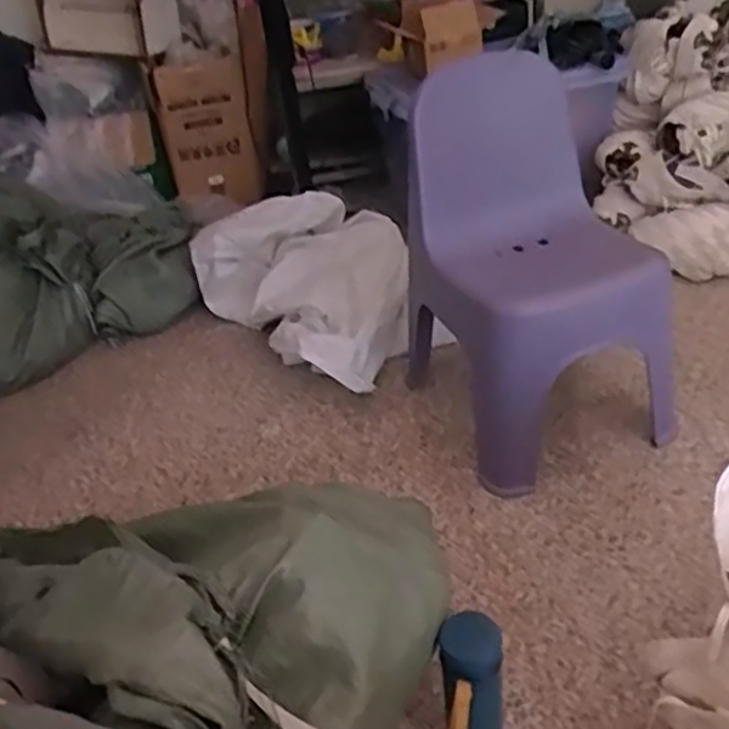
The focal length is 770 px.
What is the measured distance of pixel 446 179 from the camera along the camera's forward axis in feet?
3.853

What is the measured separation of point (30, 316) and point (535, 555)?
0.928m

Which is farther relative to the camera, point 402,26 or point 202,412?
point 402,26

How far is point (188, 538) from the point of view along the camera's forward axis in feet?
2.792

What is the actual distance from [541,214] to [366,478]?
0.502 m

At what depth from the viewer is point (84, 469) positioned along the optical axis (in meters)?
1.265

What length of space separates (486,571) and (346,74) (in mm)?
1449

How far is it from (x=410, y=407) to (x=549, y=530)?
334mm

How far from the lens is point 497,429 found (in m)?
1.158

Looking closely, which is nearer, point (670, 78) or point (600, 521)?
point (600, 521)

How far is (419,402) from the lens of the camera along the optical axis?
4.432ft

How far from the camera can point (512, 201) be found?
1.209 metres

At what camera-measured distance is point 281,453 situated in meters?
1.279

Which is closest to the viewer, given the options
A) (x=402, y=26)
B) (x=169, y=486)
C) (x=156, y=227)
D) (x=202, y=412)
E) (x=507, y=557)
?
(x=507, y=557)

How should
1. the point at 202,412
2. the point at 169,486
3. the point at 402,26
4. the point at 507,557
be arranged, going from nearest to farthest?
1. the point at 507,557
2. the point at 169,486
3. the point at 202,412
4. the point at 402,26

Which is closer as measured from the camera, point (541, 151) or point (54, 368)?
point (541, 151)

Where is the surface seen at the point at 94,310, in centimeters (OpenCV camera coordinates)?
(-50.4, -10.1, 144.1)

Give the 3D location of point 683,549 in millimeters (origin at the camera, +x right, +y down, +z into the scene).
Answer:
(450, 261, 1091)

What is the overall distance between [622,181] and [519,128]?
2.025 ft

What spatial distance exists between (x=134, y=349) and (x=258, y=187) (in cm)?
53.0

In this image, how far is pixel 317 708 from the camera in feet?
2.253

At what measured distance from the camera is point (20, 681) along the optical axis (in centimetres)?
86.7

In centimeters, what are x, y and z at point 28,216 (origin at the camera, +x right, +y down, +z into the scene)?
(-57.6, -25.3, 132.6)
